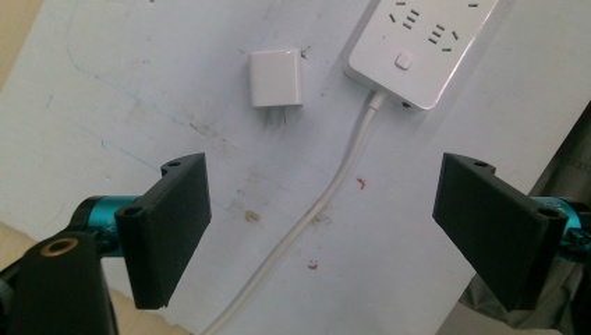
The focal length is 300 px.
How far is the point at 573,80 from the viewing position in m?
0.282

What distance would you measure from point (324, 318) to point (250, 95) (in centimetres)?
22.9

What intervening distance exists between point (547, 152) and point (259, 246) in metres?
0.290

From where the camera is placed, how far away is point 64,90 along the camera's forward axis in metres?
0.297

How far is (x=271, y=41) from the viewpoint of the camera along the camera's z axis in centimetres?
28.8

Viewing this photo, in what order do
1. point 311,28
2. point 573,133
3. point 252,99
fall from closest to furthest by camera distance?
point 252,99, point 311,28, point 573,133

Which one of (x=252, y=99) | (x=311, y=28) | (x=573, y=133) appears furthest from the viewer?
(x=573, y=133)

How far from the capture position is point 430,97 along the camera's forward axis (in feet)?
0.846

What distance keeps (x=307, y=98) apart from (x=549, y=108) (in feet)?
0.750

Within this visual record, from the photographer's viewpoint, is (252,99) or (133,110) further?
(133,110)

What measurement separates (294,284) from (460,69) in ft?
0.858

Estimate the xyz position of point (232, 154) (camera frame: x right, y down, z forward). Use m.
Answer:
(-0.062, -0.013, 0.295)

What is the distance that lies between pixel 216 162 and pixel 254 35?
0.417 feet

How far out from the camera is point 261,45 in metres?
0.288

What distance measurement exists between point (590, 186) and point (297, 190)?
0.387 meters

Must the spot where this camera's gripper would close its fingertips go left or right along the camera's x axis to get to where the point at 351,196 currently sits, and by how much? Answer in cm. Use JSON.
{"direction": "right", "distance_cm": 4.5}

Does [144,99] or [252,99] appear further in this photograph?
[144,99]

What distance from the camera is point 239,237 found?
30.1 centimetres

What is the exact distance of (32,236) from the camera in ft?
1.013

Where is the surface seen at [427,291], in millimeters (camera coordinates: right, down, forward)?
(130, 122, 298)

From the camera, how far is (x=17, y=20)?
11.59 inches

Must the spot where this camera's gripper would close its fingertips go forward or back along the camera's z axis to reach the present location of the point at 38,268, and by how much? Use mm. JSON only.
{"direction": "back", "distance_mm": 57}

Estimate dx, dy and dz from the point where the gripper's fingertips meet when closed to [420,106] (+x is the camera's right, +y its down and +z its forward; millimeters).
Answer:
(97, -60, 146)

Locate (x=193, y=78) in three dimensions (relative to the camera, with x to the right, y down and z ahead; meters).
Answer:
(-0.099, -0.086, 0.292)

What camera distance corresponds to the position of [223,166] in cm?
29.7

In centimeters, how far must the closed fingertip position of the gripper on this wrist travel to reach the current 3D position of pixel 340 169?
18.2

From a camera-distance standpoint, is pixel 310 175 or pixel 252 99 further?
pixel 310 175
